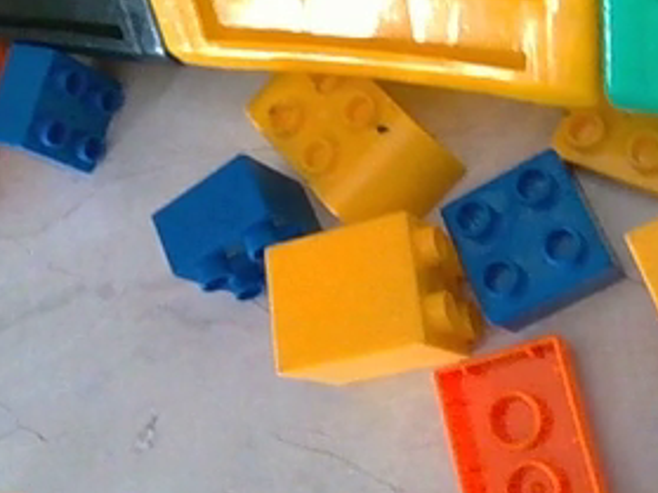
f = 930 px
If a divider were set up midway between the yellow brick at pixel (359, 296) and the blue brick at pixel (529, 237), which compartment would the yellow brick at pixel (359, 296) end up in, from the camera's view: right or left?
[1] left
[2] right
1
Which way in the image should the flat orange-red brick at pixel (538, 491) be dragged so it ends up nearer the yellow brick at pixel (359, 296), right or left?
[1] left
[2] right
1
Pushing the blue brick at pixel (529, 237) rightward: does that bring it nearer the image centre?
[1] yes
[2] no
2
